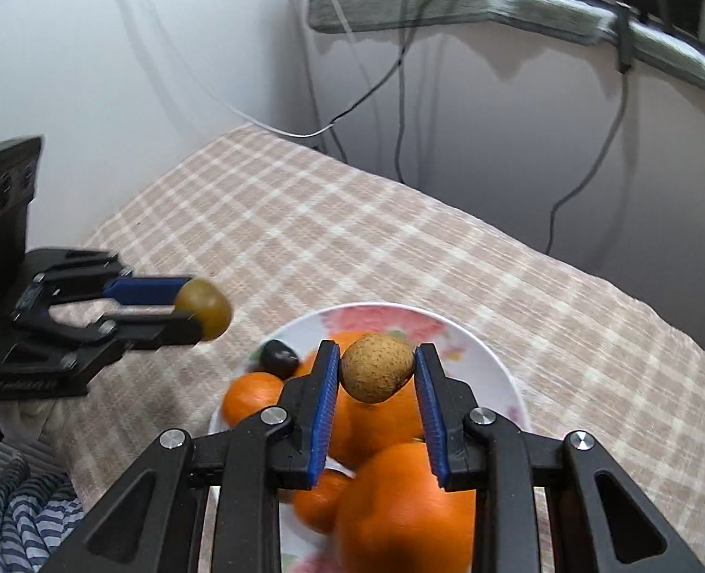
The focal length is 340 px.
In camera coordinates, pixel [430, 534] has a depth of 94 mm.
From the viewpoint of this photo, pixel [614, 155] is 256 mm away.
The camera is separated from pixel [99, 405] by 219 mm.
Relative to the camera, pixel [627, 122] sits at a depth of 220 mm.
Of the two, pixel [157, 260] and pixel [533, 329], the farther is pixel [157, 260].
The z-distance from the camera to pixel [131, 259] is 319 mm.
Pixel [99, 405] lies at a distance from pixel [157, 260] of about 161 mm.
